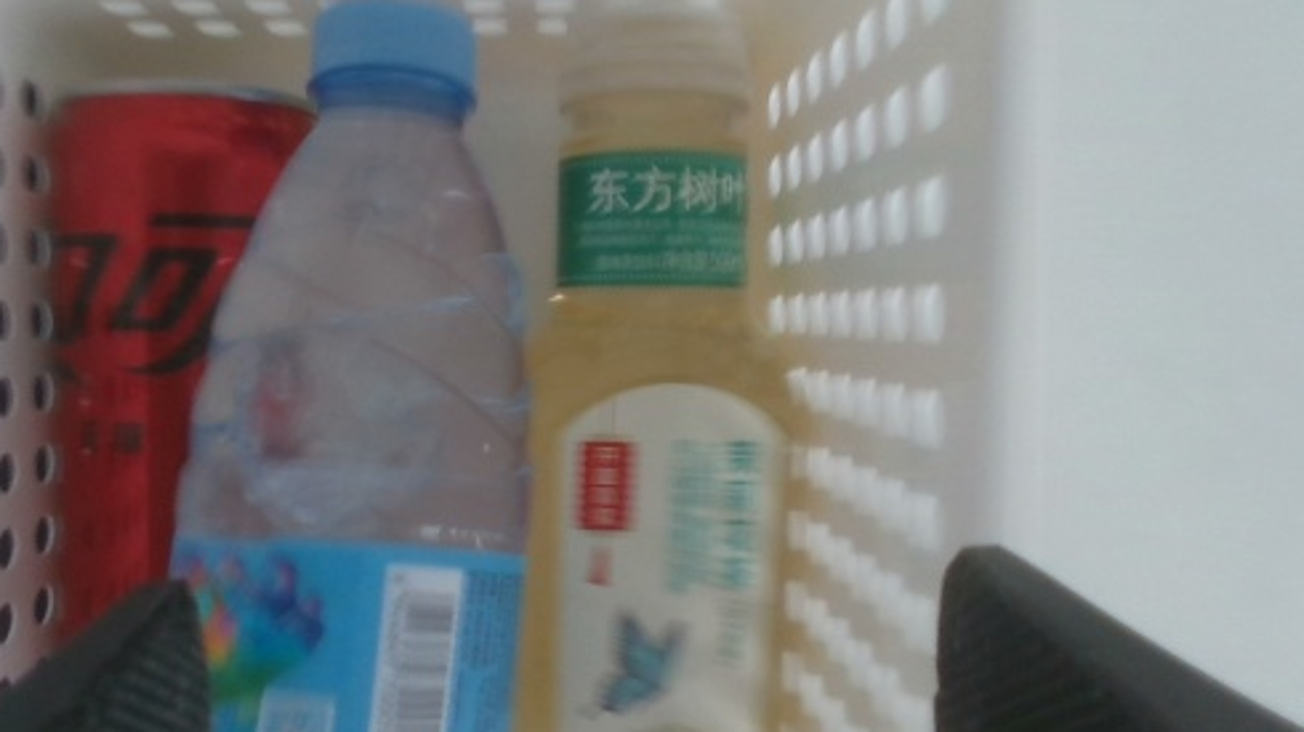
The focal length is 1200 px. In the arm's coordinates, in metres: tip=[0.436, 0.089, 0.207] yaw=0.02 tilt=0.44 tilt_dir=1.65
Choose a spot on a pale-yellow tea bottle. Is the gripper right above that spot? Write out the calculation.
Pale-yellow tea bottle: at (663, 456)
Going straight down, the gripper lands at: (594, 539)
Error right in the picture: about 0.014 m
Error up in the picture: about 0.015 m
Picture right, in the arm's axes = (cos(yaw), sin(yaw)) = (cos(0.02), sin(0.02)) = (1.000, 0.020)
Picture up, in the arm's axes = (-sin(yaw), cos(yaw)) = (-0.020, 1.000)
Move = error right * picture right + error up * picture up = 0.014 * (1.000, 0.020) + 0.015 * (-0.020, 1.000) = (0.014, 0.015) m
New position = tip + move = (0.436, 0.089) + (0.014, 0.015) = (0.450, 0.104) m
Distance to move = sqrt(0.014^2 + 0.015^2) = 0.021 m
Lined up (within 0.02 m)? 0.021 >= 0.02, so no
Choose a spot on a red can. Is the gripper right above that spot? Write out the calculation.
Red can: at (131, 350)
Going straight down, the gripper lands at: (594, 539)
Error right in the picture: about -0.090 m
Error up in the picture: about 0.040 m
Picture right, in the arm's axes = (cos(yaw), sin(yaw)) = (cos(0.02), sin(0.02)) = (1.000, 0.020)
Picture up, in the arm's axes = (-sin(yaw), cos(yaw)) = (-0.020, 1.000)
Move = error right * picture right + error up * picture up = -0.090 * (1.000, 0.020) + 0.040 * (-0.020, 1.000) = (-0.091, 0.038) m
New position = tip + move = (0.436, 0.089) + (-0.091, 0.038) = (0.345, 0.127) m
Distance to move = sqrt((-0.091)^2 + 0.038^2) = 0.099 m
Lined up (within 0.02 m)? 0.099 >= 0.02, so no
